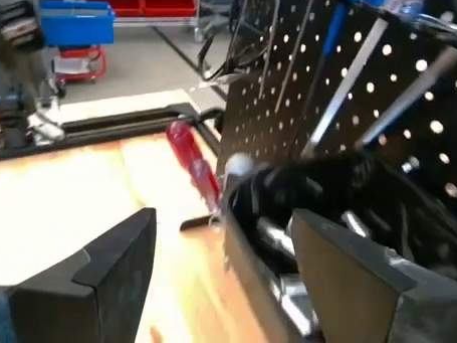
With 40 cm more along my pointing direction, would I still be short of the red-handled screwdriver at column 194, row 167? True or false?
False
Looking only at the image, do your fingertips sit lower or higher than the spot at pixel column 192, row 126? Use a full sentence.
The fingertips are lower in the image.
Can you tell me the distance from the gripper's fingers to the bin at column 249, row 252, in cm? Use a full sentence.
Measured from the fingertips, the bin at column 249, row 252 is 5.5 cm away.
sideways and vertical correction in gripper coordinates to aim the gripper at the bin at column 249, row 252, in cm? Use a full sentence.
To line the gripper up with the bin at column 249, row 252 in its own frame, it should move 1.6 cm right and 3.9 cm down.
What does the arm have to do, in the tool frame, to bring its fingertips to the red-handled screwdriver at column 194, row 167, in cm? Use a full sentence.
In the end effector's own frame, reaching the red-handled screwdriver at column 194, row 167 takes a move of 1.2 cm left, 5.8 cm down and 19.6 cm forward.
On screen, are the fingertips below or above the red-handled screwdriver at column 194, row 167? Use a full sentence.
In the picture, the fingertips are below the red-handled screwdriver at column 194, row 167.
